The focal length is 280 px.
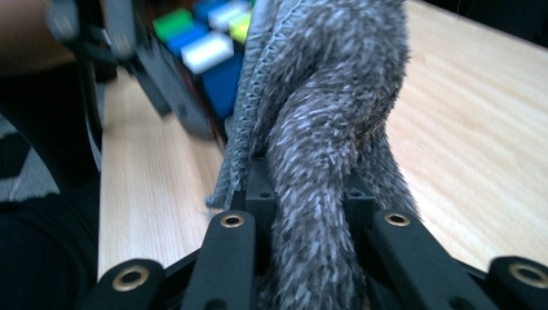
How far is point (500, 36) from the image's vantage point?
44.1 cm

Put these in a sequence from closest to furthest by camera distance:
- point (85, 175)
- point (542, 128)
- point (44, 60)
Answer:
point (44, 60), point (542, 128), point (85, 175)

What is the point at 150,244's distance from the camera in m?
0.20

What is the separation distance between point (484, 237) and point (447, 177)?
5.6cm

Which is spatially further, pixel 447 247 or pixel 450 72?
pixel 450 72

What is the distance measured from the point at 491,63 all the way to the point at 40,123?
0.58 meters

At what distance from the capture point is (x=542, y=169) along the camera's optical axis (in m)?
0.25

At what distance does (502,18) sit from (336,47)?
1.52m

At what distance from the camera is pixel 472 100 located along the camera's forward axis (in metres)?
0.32

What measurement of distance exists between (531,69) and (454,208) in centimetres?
29.5

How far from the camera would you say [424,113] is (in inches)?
12.09

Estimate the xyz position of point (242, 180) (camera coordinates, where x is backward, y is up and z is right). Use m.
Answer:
(-0.096, -0.009, -0.011)

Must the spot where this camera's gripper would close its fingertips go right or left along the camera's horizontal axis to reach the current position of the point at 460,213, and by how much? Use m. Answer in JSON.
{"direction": "right", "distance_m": 0.136}

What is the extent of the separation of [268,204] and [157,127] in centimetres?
25.9

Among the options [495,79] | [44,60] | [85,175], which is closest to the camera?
[44,60]

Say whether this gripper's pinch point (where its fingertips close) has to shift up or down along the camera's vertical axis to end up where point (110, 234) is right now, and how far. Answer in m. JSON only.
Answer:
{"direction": "down", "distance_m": 0.053}

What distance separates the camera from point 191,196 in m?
0.23

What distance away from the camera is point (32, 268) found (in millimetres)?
216

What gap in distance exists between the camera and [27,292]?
202mm

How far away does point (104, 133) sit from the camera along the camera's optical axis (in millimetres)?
292

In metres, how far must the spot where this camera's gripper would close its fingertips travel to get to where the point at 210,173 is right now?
0.15

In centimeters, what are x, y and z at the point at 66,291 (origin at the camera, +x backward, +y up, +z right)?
(-21.7, -10.6, -16.1)

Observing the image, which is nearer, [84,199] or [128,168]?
[128,168]

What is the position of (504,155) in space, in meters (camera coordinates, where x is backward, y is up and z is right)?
(-0.260, -0.001, 0.216)

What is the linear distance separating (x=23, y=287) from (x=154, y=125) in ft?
0.55

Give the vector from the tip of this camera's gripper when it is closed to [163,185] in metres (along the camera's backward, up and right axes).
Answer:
(-0.129, -0.020, -0.103)

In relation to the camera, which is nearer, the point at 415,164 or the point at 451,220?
the point at 451,220
